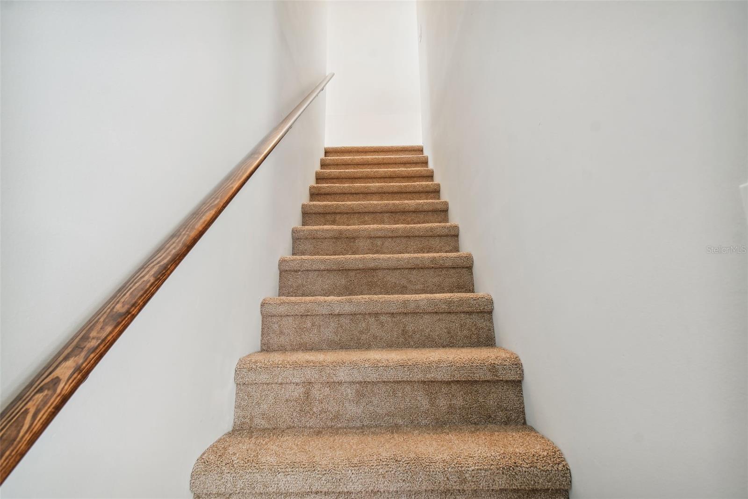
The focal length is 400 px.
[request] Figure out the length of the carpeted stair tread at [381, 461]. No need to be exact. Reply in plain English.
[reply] Probably 94 cm.
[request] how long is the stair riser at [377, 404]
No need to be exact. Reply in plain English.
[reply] My estimate is 88 cm.
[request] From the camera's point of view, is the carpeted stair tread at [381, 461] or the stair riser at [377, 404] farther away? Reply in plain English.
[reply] The stair riser is further away.
